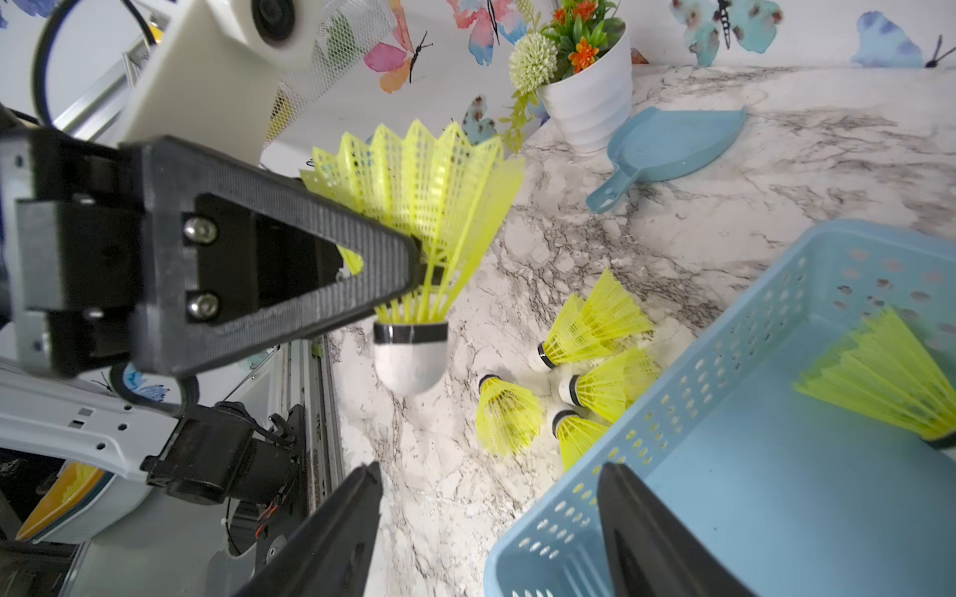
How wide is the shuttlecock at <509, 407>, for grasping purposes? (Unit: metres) 0.063
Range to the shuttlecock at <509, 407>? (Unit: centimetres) 29.9
